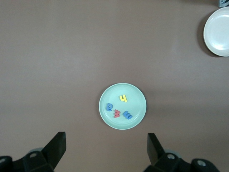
Q1. Check the distance from my fingertips to the green plate seen at (x=133, y=96). No need to be exact.
A1. About 447 millimetres straight-line.

